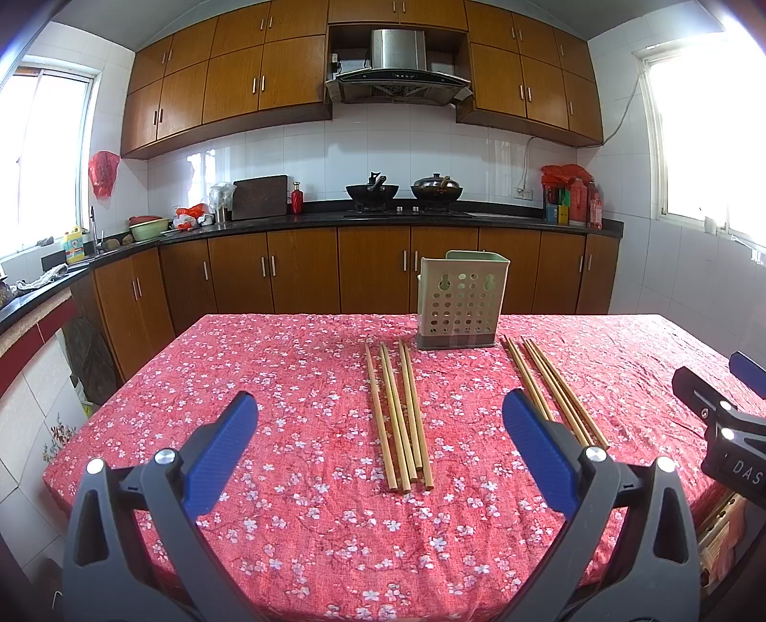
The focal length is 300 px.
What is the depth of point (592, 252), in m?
1.586
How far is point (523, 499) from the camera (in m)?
0.196
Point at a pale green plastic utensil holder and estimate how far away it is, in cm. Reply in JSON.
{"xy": [462, 299], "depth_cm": 43.0}
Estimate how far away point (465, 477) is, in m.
0.229
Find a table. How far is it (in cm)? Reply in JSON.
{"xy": [144, 407], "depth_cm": 28.1}
